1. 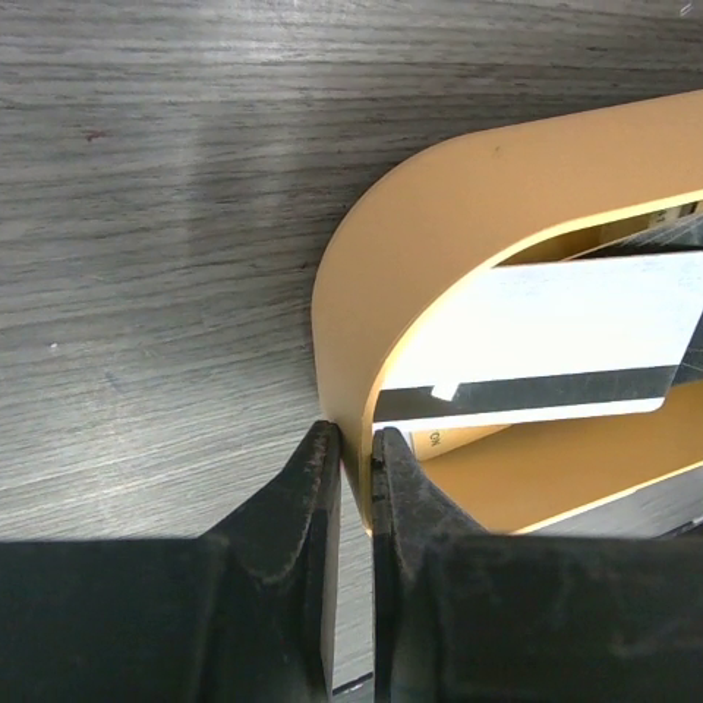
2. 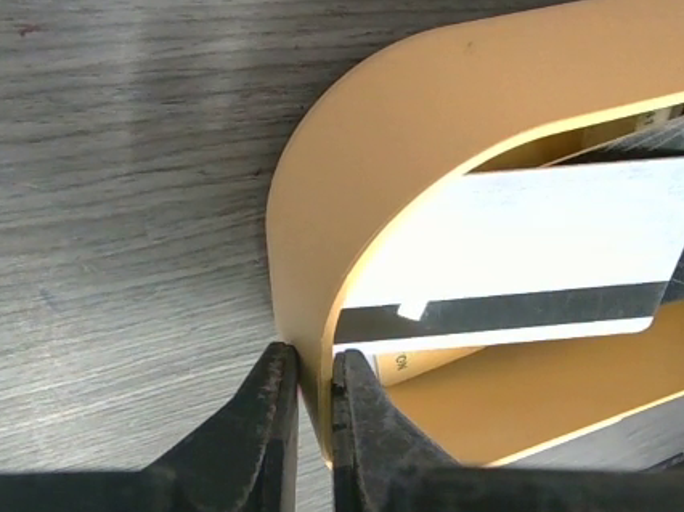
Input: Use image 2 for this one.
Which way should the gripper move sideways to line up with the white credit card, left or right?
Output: right
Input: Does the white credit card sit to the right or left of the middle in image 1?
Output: right
